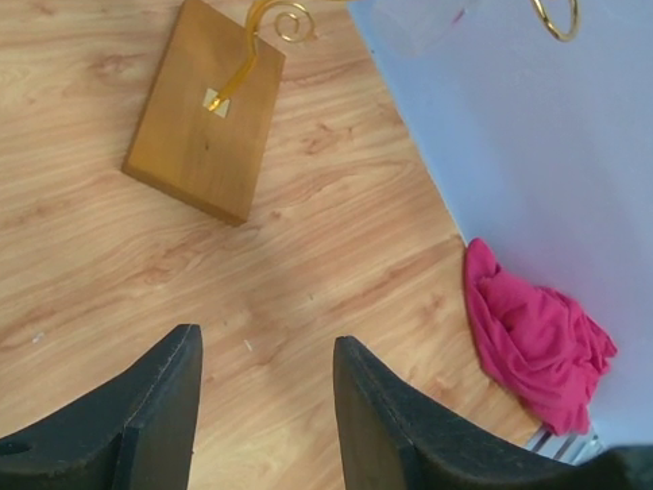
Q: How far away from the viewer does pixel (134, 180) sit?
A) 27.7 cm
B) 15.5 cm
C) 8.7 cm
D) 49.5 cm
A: D
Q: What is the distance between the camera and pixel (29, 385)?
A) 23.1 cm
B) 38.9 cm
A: B
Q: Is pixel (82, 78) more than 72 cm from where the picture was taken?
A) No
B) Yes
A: A
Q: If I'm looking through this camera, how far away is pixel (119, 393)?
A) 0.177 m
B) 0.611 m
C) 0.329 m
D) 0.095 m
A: D
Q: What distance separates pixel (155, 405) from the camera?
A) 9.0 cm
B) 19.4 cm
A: A
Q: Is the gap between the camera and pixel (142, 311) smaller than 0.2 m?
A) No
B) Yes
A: A
